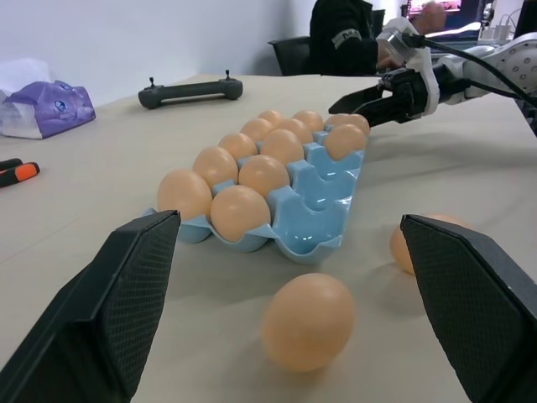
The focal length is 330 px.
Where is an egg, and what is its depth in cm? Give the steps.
Pixel: (310, 315)
Opposite edges: (286, 367), (331, 277)
Span in pixels = sqrt((331 - 286)^2 + (367 - 277)^2) = 101 px
Physical span ≈ 4.4 cm
Distance from the camera = focal length * physical span / span in pixels = 330 * 4.4 / 101 = 14.4 cm
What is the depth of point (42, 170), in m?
0.407
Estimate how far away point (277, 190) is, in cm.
23.9
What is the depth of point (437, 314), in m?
0.082
